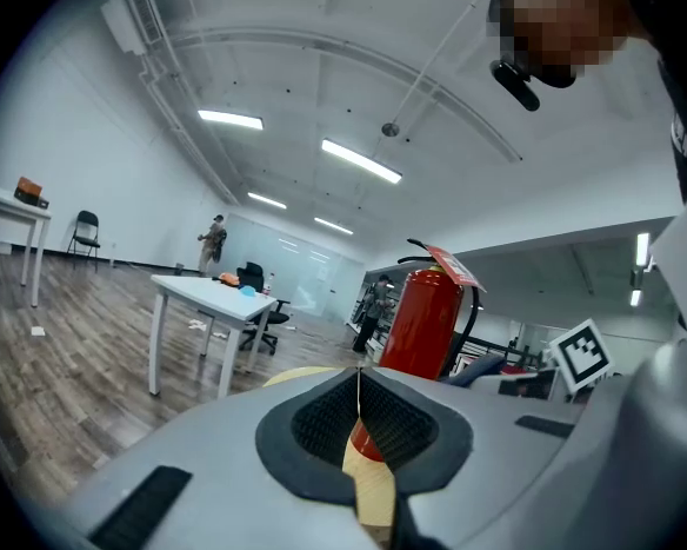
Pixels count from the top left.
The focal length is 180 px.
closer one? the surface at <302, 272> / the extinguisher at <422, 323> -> the extinguisher at <422, 323>
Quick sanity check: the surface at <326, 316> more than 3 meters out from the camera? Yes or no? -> yes
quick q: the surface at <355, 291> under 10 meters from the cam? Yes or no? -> yes
